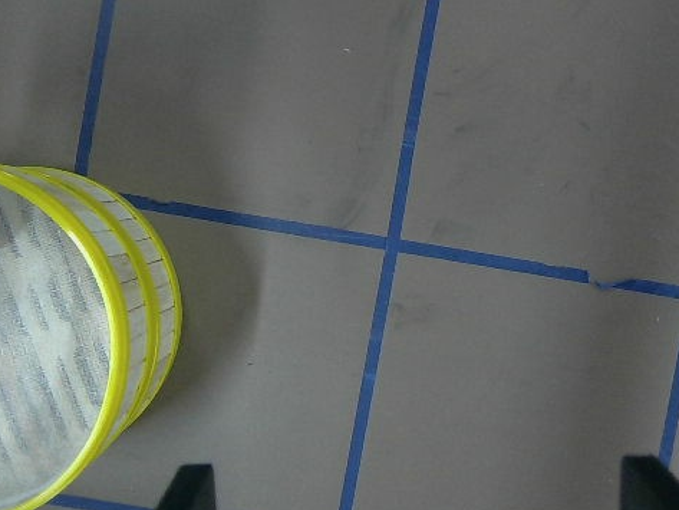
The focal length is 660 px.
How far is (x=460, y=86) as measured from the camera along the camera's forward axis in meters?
0.495

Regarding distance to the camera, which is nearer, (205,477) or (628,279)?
(205,477)

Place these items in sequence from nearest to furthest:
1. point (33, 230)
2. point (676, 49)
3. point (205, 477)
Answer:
point (205, 477) < point (33, 230) < point (676, 49)

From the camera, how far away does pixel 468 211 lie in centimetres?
50.3

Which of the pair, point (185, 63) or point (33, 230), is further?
point (185, 63)

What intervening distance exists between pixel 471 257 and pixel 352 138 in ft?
0.423

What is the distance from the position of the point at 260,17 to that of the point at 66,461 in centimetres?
33.5

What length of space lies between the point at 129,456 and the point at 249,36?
13.19 inches

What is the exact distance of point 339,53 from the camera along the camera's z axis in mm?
496

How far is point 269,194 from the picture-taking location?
1.665 ft

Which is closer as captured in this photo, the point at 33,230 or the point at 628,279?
the point at 33,230

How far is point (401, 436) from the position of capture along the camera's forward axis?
1.703ft

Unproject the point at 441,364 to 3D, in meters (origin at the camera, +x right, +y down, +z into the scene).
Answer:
(0.079, 0.084, 0.513)

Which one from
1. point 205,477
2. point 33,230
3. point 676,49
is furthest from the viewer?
point 676,49

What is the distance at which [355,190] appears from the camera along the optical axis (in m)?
0.505

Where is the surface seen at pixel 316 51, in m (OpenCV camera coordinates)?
(-0.017, -0.154, 0.497)

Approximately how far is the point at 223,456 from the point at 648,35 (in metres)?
0.458

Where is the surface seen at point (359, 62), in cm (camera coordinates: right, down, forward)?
(1.5, -14.6, 49.6)

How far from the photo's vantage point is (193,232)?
1.680 feet

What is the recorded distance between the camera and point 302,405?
520mm

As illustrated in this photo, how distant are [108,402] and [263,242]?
0.550 ft

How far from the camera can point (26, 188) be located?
0.389 m

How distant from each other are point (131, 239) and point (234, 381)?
13.9 centimetres
